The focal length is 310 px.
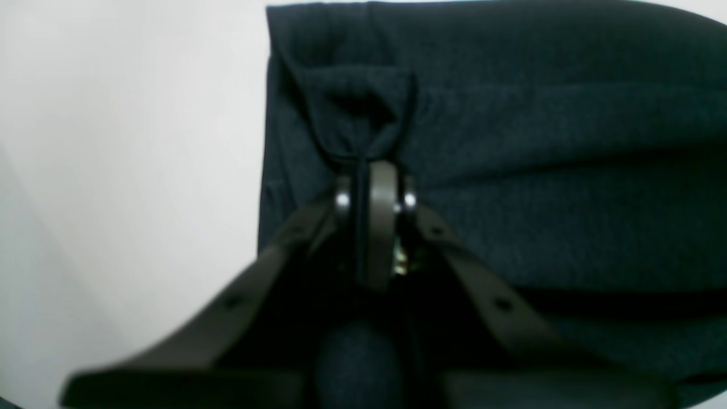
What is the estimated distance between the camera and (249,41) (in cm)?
13.1

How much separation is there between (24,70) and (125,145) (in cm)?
6.5

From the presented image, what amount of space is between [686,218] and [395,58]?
0.466 feet

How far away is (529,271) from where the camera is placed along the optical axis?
129 mm

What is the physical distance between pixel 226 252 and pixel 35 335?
0.107 metres

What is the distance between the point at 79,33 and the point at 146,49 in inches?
1.38

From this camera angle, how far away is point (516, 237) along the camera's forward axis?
0.131m

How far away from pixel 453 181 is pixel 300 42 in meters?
0.084

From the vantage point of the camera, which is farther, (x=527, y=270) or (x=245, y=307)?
(x=527, y=270)

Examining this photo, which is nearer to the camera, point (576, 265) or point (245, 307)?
point (245, 307)

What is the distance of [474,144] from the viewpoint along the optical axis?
0.129 metres

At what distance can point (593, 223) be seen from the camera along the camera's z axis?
5.14 inches

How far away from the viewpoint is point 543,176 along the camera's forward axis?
5.19 inches

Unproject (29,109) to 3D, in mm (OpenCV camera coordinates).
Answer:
(-160, -46, 141)

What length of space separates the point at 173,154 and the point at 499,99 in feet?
0.468

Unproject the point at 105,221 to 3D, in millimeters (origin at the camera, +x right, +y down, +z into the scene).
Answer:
(-121, 6, 139)

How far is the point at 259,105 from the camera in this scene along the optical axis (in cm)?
13.0

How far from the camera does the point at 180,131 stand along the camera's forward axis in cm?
13.5

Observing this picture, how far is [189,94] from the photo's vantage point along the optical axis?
0.439 feet

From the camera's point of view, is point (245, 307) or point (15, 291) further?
point (15, 291)

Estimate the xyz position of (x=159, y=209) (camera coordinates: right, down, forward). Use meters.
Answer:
(-0.094, 0.001, 0.137)
